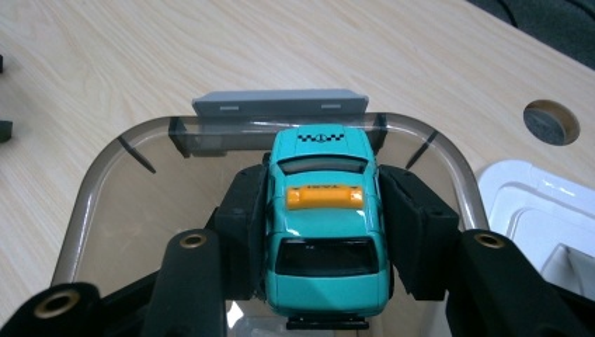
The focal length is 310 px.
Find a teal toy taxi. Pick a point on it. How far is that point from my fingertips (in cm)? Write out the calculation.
Where the fingertips would meet: at (321, 186), depth ≈ 11.2 cm
Teal toy taxi: at (327, 270), depth ≈ 8.0 cm
Ahead = object depth - fingertip depth = 8.0 - 11.2 = -3.2 cm
Right of the fingertips ≈ -0.1 cm
Down from the fingertips ≈ 2.0 cm
Straight-line distance = sqrt(ahead^2 + right^2 + down^2) = sqrt((-3.2)^2 + (-0.1)^2 + 2.0^2) = 3.8 cm
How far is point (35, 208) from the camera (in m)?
0.26
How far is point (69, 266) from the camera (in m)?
0.12
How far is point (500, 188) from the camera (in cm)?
25.0
